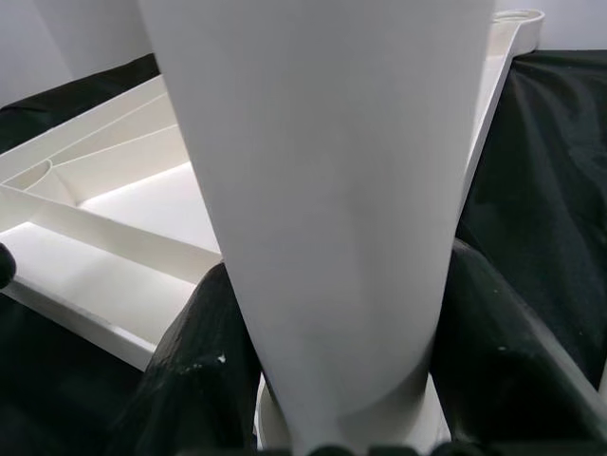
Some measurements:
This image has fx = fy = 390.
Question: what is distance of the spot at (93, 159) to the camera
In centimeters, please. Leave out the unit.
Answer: 28.2

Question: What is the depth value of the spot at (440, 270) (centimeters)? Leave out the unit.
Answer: 5.9

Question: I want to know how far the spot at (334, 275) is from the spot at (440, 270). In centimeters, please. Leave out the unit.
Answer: 1.7

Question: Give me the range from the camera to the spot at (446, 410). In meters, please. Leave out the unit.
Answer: 0.064

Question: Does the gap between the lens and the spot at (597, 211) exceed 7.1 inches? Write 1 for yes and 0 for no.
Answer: 1

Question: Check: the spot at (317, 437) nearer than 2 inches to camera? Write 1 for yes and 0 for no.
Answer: 0

